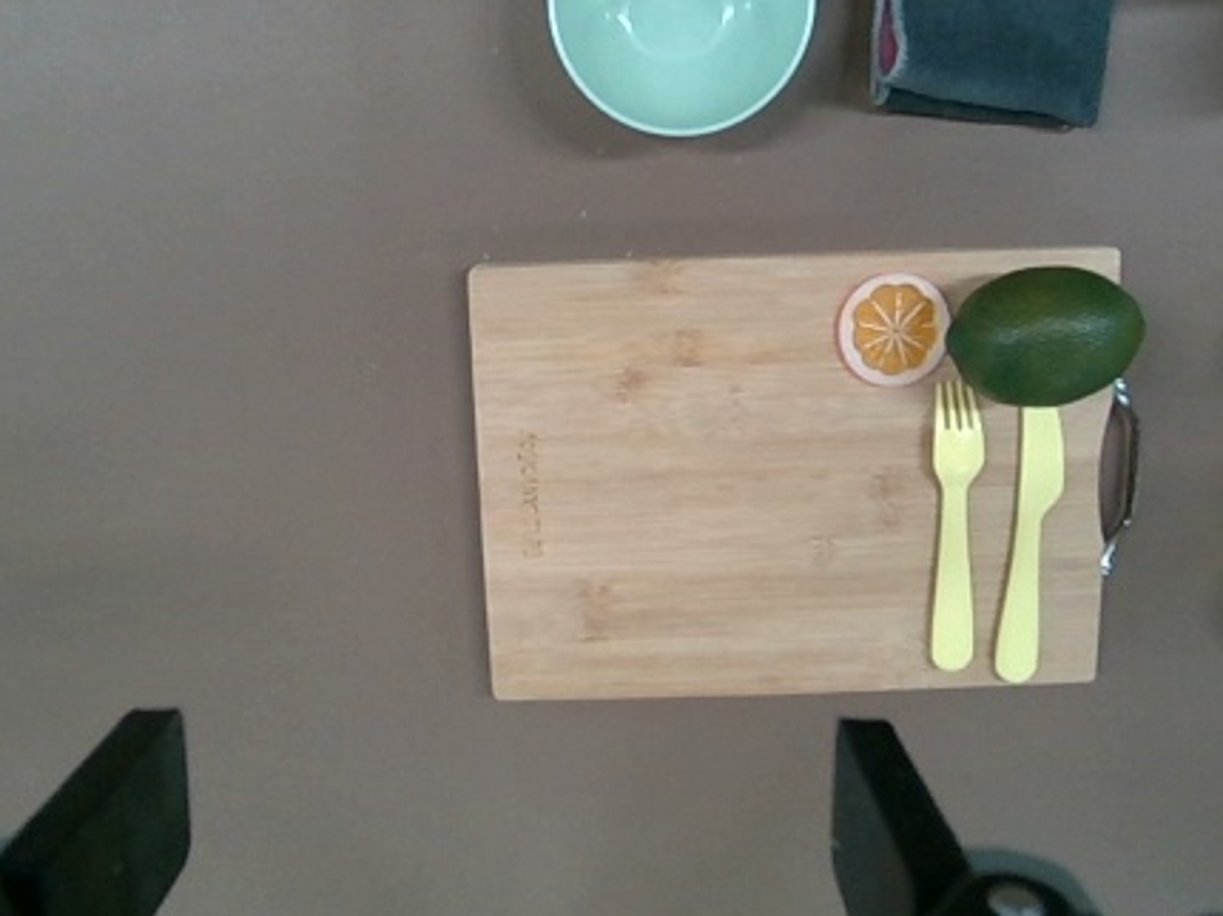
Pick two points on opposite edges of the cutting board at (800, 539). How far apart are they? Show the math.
Real size ≈ 23.7 cm
Edges: (793, 258), (804, 693)
Size in the image = √((804 − 793)² + (693 − 258)²) = 435 px
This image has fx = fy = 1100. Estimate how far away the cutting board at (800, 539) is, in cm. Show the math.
Distance from the camera = focal length × real size ÷ size in the image = 1100 × 23.7 ÷ 435 = 59.9 cm
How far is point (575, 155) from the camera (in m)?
0.56
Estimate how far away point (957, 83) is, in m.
0.52
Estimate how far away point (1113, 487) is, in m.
0.58
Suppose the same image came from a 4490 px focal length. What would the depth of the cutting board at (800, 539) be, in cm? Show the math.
Distance from the camera = focal length × real size ÷ size in the image = 4490 × 23.7 ÷ 435 = 244.6 cm
